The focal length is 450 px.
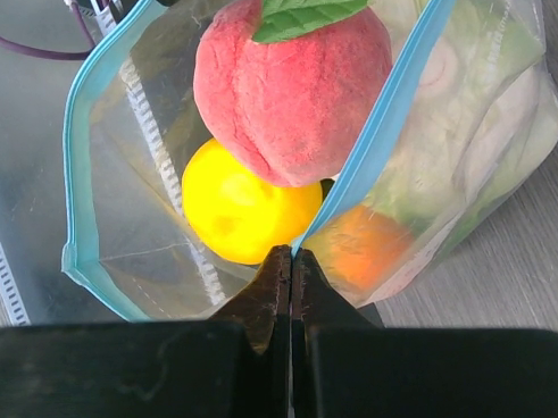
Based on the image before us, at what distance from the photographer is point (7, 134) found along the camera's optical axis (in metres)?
0.620

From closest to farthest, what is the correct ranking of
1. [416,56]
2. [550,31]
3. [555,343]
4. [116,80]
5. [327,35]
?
[555,343], [416,56], [327,35], [116,80], [550,31]

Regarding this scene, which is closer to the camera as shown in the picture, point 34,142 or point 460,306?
point 460,306

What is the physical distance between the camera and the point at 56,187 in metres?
0.580

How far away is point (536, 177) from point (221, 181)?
23.2 centimetres

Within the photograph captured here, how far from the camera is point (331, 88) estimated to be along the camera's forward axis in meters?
0.144

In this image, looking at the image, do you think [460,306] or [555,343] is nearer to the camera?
[555,343]

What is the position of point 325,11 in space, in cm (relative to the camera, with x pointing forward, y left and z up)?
(14.0, -1.5, 6.3)

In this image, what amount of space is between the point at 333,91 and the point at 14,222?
63.3 centimetres

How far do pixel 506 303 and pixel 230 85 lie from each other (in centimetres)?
28.0

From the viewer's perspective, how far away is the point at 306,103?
0.145m

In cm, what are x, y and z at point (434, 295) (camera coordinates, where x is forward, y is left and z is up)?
(35.3, -12.6, -7.0)

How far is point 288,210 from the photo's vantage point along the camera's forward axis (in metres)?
0.205

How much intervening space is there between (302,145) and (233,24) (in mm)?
48

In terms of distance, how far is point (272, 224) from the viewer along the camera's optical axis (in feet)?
0.681

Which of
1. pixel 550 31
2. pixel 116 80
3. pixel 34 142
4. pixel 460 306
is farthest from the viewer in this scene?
pixel 34 142

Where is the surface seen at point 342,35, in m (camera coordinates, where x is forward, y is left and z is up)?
(0.145, -0.021, 0.057)

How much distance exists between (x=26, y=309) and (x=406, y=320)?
0.547 m

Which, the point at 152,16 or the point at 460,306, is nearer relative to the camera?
the point at 152,16

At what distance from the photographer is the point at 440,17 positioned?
0.122 meters

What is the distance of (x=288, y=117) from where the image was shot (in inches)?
5.80

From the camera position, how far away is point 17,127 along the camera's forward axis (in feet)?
1.989
